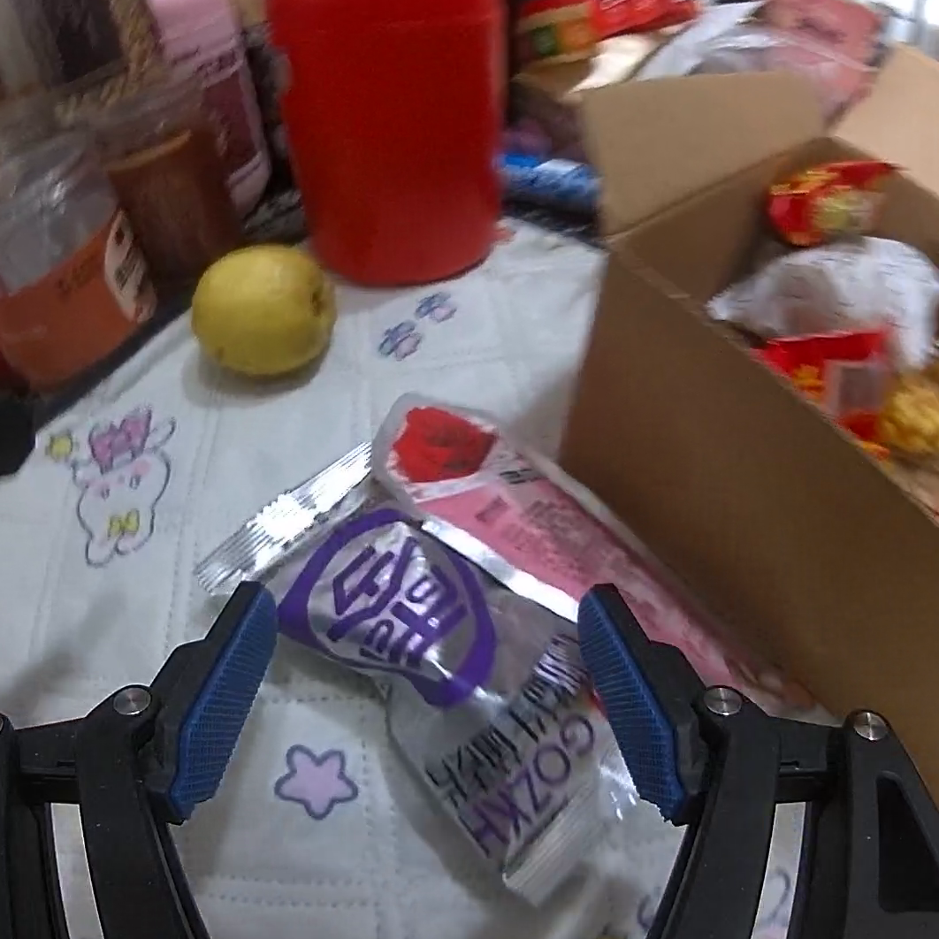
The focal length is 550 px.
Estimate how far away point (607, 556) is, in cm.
14.9
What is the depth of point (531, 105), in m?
0.29
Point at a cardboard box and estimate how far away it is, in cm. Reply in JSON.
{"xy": [799, 540], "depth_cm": 10.4}
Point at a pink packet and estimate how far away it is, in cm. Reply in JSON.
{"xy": [484, 496], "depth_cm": 15.3}
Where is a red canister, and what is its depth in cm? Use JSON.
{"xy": [392, 65], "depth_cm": 16.7}
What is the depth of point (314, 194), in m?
0.23
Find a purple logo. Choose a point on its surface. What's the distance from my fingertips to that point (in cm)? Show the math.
Where the fingertips would meet: pixel (432, 594), depth ≈ 12.9 cm
Purple logo: pixel (372, 607), depth ≈ 11.9 cm
Ahead = object depth - fingertip depth = 11.9 - 12.9 = -1.0 cm
Right of the fingertips ≈ -1.4 cm
Down from the fingertips ≈ 0.1 cm
Straight-line distance = sqrt(ahead^2 + right^2 + down^2) = sqrt((-1.0)^2 + (-1.4)^2 + 0.1^2) = 1.7 cm
